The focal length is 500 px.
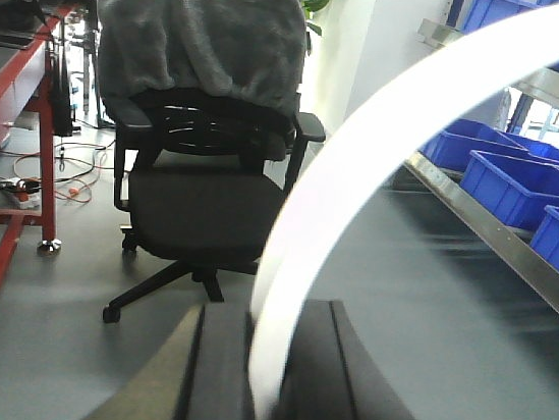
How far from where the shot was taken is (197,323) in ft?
0.311

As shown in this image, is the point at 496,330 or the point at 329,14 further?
the point at 329,14

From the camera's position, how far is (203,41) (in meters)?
1.471

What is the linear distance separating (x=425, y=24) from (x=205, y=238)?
1.453 m

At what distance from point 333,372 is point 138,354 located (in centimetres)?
147.1

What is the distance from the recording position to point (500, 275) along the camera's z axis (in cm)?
215.7

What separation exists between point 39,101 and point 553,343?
1885 mm

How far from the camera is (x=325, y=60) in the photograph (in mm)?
2579

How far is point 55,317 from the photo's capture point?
1.496m

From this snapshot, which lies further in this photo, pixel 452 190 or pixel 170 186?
pixel 452 190

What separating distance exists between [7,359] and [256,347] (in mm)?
1502

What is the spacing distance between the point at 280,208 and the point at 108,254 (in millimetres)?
694

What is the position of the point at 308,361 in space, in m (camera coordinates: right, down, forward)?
(0.005, 0.025, 0.085)

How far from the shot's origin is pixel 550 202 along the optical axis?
1.691m

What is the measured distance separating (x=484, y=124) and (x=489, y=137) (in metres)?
0.079

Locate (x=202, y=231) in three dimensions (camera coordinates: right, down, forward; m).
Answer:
(-0.205, 0.058, 1.323)

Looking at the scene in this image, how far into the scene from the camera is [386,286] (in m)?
1.941

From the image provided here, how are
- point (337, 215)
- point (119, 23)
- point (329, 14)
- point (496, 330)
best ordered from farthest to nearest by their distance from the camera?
1. point (329, 14)
2. point (496, 330)
3. point (119, 23)
4. point (337, 215)

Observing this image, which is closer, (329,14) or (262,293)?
(262,293)

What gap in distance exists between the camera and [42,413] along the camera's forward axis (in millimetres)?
1241

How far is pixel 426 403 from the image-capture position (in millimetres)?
1514

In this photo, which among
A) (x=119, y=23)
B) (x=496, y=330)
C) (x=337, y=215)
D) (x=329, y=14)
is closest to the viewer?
(x=337, y=215)

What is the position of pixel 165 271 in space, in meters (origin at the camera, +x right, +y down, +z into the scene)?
(-0.358, 0.193, 1.572)
